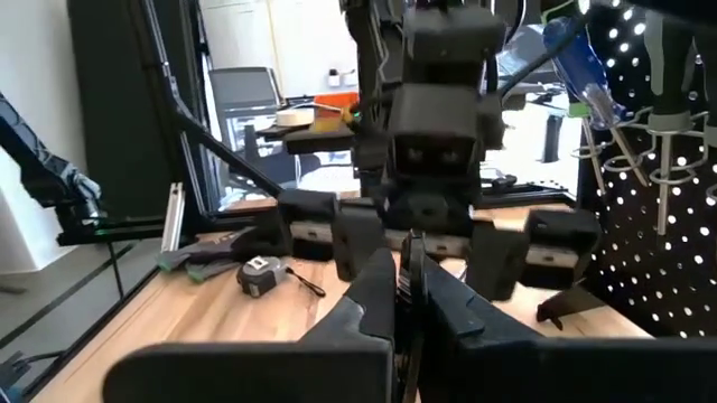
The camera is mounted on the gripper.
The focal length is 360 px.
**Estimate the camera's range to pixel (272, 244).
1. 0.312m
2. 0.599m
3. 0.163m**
2. 0.599m

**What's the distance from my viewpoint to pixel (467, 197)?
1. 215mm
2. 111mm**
1. 215mm

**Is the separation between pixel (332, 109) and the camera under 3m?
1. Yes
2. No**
1. Yes

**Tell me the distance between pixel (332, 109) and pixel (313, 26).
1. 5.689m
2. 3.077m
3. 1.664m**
3. 1.664m

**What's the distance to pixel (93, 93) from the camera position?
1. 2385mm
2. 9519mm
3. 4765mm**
1. 2385mm

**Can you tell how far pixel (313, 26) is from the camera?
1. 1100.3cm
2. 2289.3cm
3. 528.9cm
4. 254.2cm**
4. 254.2cm

